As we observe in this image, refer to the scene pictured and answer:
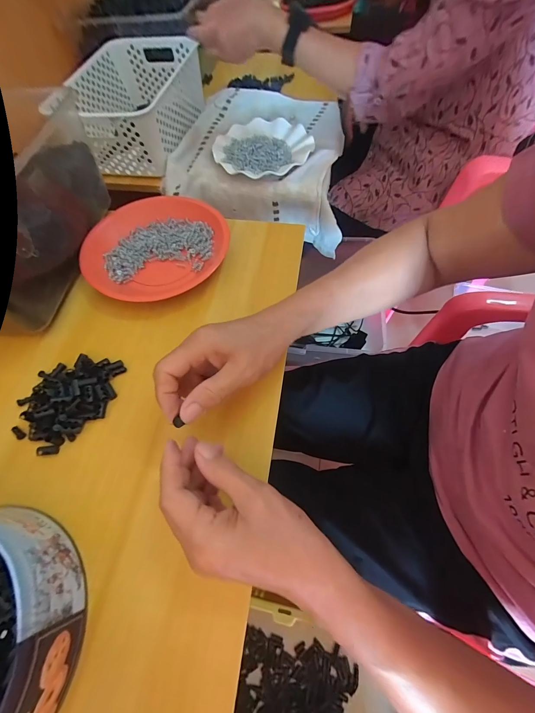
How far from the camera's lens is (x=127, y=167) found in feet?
1.832

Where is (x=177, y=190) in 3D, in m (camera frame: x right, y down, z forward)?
(-0.167, -0.306, 0.541)

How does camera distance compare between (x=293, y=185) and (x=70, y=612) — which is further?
(x=293, y=185)

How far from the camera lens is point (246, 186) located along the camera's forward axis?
0.527 m

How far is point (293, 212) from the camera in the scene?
547 mm

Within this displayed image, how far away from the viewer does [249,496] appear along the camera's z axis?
204 millimetres

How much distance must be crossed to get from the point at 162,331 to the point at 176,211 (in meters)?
0.204

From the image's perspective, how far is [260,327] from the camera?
0.858 ft

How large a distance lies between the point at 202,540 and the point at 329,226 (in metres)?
0.538

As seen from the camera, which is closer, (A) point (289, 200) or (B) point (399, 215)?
(A) point (289, 200)

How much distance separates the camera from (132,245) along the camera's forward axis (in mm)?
415

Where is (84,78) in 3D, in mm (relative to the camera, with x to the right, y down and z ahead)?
(-358, -544, 573)

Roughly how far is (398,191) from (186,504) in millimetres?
688

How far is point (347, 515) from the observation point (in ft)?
1.201

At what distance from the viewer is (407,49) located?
0.425m

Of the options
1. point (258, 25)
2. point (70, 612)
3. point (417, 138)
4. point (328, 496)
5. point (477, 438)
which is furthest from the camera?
point (417, 138)

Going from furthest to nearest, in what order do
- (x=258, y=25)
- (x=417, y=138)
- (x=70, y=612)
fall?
(x=417, y=138) > (x=258, y=25) > (x=70, y=612)

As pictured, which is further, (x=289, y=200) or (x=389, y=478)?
(x=289, y=200)

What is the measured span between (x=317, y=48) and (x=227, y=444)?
58.2 centimetres

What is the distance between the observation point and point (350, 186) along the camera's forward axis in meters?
0.638

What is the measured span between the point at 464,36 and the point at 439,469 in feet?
1.855

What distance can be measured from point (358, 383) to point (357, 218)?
414 mm

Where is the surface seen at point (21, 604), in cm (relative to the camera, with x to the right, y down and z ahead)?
(-15.5, 15.7, 18.5)
